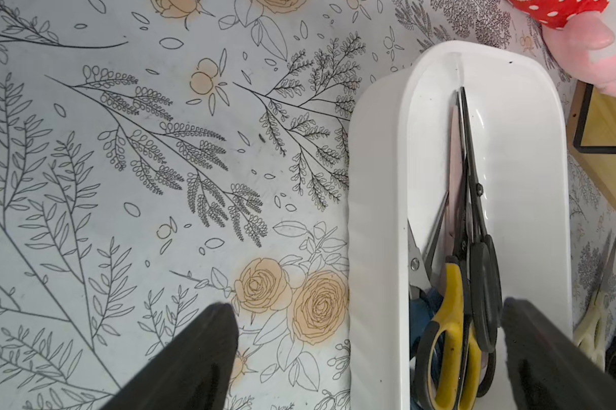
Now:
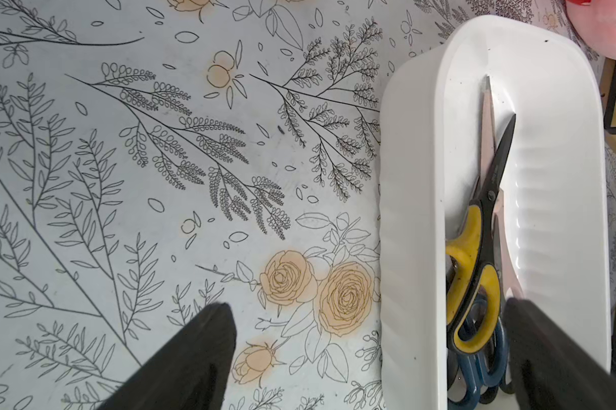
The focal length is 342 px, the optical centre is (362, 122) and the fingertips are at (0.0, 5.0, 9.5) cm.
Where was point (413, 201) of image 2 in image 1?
[386, 213]
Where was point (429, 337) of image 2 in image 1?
[393, 357]
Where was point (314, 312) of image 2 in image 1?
[287, 320]
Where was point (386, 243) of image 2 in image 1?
[358, 255]
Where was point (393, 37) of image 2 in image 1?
[376, 52]
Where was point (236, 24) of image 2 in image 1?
[222, 33]
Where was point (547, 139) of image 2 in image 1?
[515, 155]
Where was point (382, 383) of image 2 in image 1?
[350, 394]
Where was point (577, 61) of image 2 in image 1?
[543, 83]
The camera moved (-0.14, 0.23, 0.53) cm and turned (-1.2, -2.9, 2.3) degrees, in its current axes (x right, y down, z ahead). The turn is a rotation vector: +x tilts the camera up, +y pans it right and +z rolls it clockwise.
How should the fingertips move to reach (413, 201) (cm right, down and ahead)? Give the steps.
Match in image 1: (386, 213)
Lens distortion: small
Without the rotation = (386, 213) rotated by (1.2, 2.9, -2.3) degrees = (407, 204)
Shift in x = 407 − 413 = -6 px, too small to triangulate
Estimated depth ≈ 16.7 cm
Right of the camera ≈ 2.5 cm
Down from the camera ≈ 3.6 cm
From the fingertips = (right, down, depth) − fingertips = (2.5, 3.6, 16.7) − (0.0, 5.0, 9.5) = (2.5, -1.4, 7.2) cm
Between the fingers? no
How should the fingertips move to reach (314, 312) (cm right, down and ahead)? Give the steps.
Match in image 1: (287, 320)
Lens distortion: small
Without the rotation = (287, 320) rotated by (1.2, 2.9, -2.3) degrees = (313, 311)
Shift in x = 313 − 314 = -1 px, too small to triangulate
Estimated depth ≈ 18.3 cm
Right of the camera ≈ -2.6 cm
Down from the camera ≈ 9.5 cm
From the fingertips = (right, down, depth) − fingertips = (-2.6, 9.5, 18.3) − (0.0, 5.0, 9.5) = (-2.6, 4.5, 8.8) cm
Between the fingers? no
